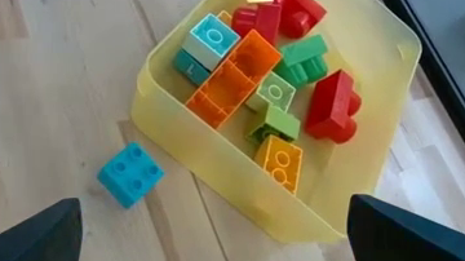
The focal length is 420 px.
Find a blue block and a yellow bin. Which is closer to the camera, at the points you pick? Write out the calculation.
Blue block: at (131, 175), depth ≈ 28.4 cm
Yellow bin: at (372, 41), depth ≈ 43.4 cm
Comparison: 28.4 < 43.4
Closer: blue block
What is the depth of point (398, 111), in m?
0.361
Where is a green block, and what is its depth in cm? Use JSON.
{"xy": [274, 92], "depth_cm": 36.5}
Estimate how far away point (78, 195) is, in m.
0.285
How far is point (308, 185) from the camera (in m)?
0.369
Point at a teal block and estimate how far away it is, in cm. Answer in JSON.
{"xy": [211, 39], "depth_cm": 33.6}
